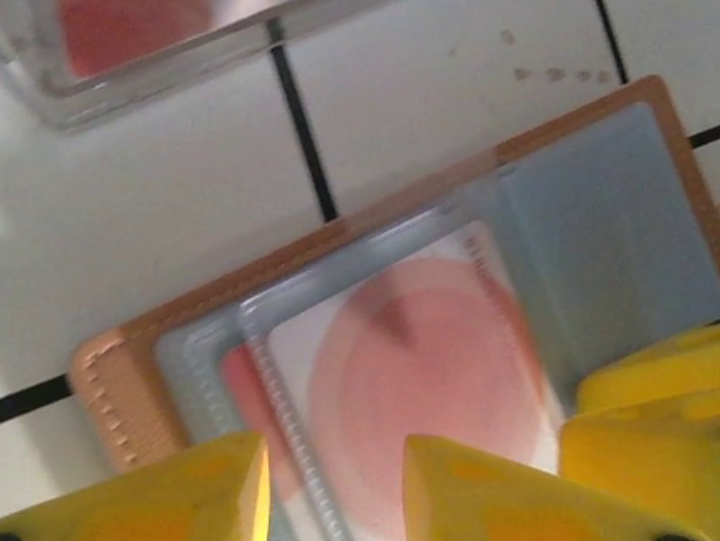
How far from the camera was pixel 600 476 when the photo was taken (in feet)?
0.39

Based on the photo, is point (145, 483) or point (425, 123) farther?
point (425, 123)

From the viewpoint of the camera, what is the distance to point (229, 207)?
0.416 ft

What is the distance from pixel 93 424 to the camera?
11.2 centimetres

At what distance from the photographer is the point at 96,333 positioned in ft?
0.38

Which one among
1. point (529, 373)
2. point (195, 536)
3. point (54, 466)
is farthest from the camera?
point (529, 373)

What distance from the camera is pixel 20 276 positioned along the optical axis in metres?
0.11

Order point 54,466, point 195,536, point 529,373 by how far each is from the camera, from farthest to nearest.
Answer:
point 529,373 → point 54,466 → point 195,536

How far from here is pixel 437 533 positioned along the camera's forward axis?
70 millimetres

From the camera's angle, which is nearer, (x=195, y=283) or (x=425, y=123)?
(x=195, y=283)

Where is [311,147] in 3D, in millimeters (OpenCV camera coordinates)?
(-10, -26, 136)

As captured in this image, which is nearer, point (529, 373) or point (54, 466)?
point (54, 466)

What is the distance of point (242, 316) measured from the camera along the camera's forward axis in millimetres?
118

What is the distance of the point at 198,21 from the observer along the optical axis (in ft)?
0.38

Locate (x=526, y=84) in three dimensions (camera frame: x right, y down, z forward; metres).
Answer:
(0.041, -0.047, 0.165)

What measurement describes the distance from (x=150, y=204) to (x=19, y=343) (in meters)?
0.03

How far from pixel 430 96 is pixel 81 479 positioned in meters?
0.11

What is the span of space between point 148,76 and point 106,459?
6.8 centimetres

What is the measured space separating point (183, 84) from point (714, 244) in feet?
0.48

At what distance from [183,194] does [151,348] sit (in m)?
0.03

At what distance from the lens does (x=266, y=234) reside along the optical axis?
0.427ft

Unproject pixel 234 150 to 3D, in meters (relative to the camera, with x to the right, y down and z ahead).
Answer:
(-0.025, -0.024, 0.128)

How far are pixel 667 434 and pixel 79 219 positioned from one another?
102 mm
